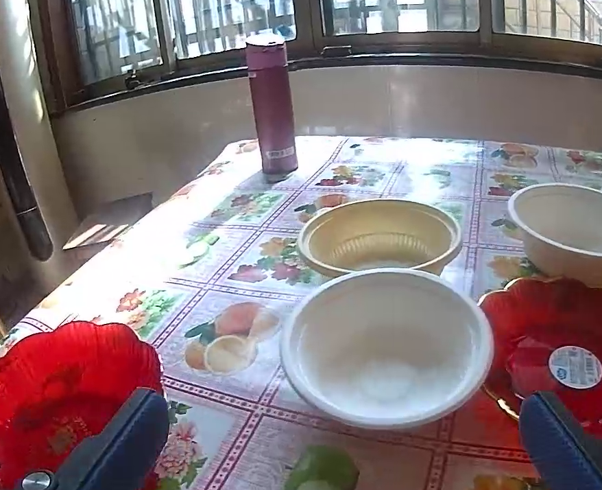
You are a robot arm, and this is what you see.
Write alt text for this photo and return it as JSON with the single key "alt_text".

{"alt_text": "Bowls, red dishes and a tall pinkish bottle on a sunlit table with a fruit and flower patterned cloth, near windows."}

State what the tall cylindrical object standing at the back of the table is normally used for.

Carrying drinks

Which one is farther, camera-wise: the white bowl at (387, 346) or the surface at (70, 79)? Return JSON.

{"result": "surface at (70, 79)"}

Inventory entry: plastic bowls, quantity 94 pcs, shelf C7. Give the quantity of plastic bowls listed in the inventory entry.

94 pcs

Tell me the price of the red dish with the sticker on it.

I can't tell its price from the photo.

